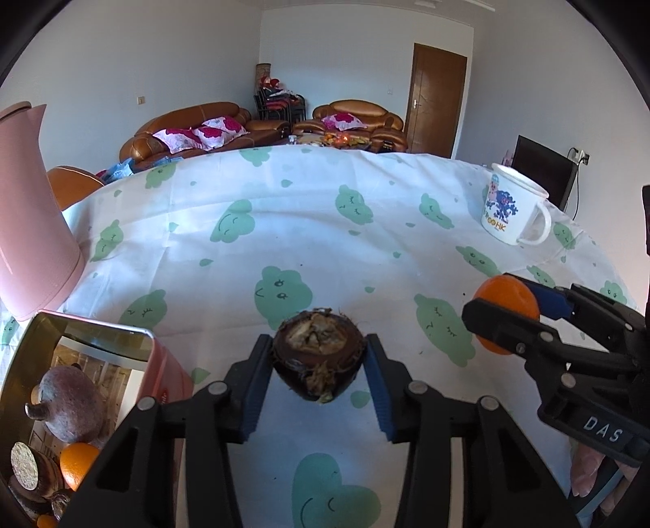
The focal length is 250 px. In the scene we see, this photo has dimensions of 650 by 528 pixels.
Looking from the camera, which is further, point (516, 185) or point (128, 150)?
point (128, 150)

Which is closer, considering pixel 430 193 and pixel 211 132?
pixel 430 193

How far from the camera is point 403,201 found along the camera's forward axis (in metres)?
0.32

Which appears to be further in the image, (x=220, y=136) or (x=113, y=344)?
(x=220, y=136)

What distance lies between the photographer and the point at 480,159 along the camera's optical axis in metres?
2.52

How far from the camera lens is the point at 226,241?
243 millimetres

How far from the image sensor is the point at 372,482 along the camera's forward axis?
0.09 meters

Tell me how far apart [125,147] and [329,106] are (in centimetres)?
288.0

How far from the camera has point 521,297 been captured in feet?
0.33

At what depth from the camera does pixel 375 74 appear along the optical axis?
9.402 ft

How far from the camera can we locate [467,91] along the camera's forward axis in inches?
101.57

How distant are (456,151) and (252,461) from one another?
15.021ft

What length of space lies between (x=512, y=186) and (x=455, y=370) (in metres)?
0.26

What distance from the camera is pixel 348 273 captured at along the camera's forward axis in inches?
8.34

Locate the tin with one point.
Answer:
(87, 337)

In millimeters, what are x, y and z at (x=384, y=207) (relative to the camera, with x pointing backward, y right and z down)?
(-310, 87, -93)

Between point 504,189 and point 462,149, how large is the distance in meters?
4.05

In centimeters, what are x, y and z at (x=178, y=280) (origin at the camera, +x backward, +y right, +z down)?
(-19.6, -12.4, 0.2)
